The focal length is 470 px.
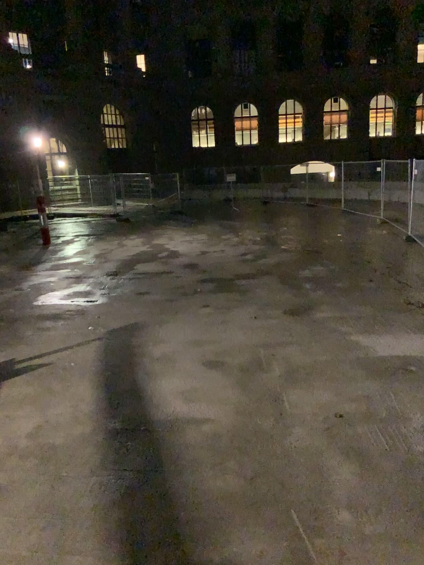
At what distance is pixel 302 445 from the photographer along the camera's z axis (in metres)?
3.45

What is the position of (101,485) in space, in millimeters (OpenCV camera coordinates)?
(-737, 1410, 3156)

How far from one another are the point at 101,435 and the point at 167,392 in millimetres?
777

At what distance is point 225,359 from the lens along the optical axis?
495 centimetres

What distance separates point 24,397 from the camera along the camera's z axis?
14.3ft

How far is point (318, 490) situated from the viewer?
119 inches

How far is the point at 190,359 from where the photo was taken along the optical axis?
16.3 feet

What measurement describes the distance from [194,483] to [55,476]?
983 mm

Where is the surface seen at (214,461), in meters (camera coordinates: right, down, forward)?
(0.02, 1.32, 3.33)

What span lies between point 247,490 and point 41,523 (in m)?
1.29

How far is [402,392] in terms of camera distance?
4.08 meters

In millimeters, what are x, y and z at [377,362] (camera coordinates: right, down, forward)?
(1660, 854, 4672)

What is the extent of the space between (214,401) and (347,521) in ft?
5.20

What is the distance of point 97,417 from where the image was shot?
3.96m

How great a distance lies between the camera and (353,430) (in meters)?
3.60

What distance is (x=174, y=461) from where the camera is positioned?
3.36 metres
